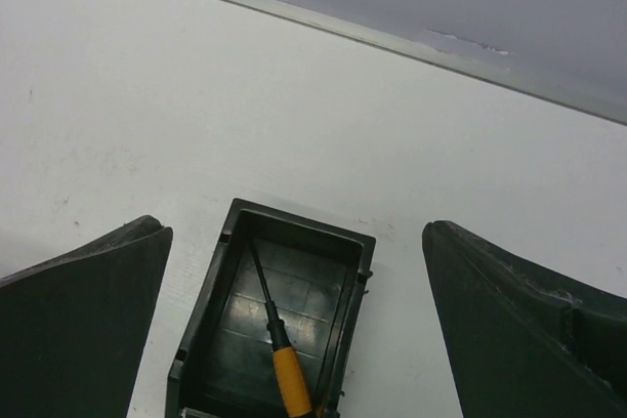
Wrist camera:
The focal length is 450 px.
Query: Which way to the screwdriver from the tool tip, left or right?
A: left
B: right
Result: A
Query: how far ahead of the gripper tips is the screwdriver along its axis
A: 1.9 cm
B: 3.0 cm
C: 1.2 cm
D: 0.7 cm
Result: B
